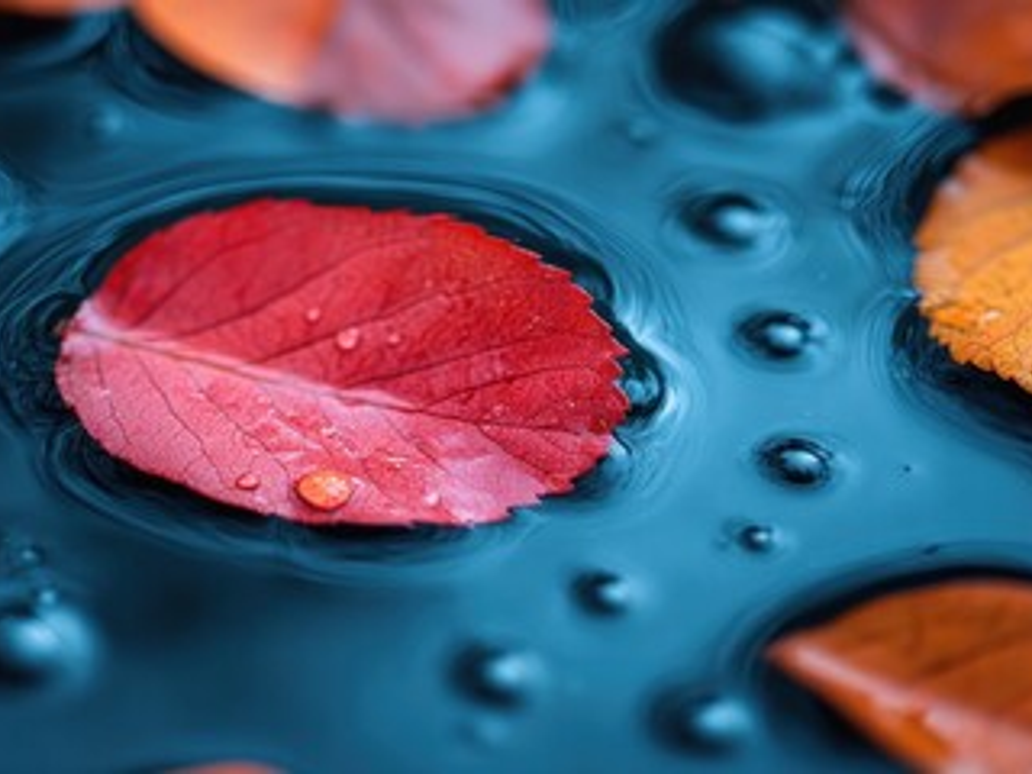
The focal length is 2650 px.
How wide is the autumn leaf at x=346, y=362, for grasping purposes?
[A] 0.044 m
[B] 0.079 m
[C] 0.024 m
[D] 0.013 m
C
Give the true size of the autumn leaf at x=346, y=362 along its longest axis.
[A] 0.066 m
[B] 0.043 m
B
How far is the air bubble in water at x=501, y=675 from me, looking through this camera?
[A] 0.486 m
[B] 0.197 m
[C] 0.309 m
B
